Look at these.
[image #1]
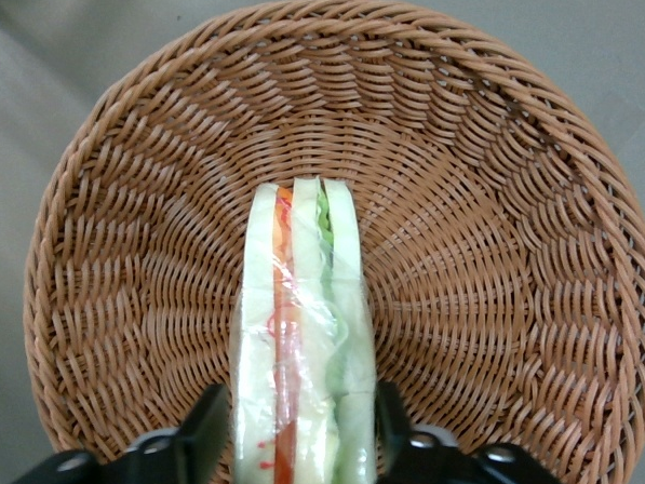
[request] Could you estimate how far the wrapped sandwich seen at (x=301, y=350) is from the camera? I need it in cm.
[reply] 15.1 cm
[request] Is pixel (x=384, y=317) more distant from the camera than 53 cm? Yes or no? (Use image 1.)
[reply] no
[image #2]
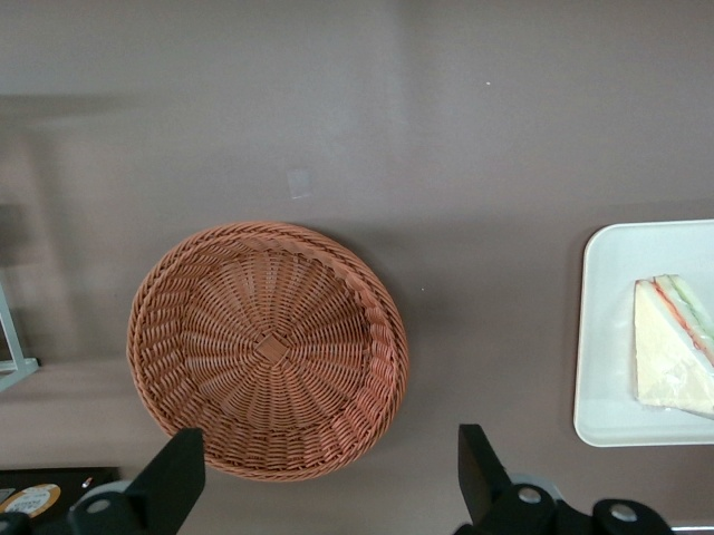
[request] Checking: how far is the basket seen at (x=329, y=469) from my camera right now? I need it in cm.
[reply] 47.7 cm
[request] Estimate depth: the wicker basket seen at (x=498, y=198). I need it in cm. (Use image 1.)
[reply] 21.9 cm
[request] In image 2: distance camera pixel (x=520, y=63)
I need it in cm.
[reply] 43.0 cm
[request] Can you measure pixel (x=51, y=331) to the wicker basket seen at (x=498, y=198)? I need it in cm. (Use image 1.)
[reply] 24.2 cm
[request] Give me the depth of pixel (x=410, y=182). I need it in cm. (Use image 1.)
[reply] 22.4 cm
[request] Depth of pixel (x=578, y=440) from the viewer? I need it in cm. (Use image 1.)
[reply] 18.2 cm
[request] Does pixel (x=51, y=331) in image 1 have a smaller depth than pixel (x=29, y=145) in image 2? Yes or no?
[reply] yes
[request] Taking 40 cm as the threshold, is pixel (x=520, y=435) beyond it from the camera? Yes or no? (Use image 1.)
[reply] no
